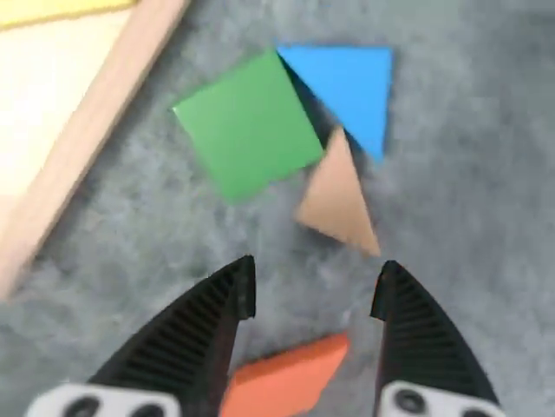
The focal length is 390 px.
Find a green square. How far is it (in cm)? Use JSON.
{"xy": [249, 126], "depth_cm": 12.6}
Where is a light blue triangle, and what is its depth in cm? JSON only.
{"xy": [349, 85], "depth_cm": 12.6}
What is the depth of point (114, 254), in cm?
14.7
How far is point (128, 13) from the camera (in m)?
0.115
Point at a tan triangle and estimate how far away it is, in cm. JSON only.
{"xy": [338, 196], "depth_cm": 14.0}
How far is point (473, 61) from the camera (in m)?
0.134
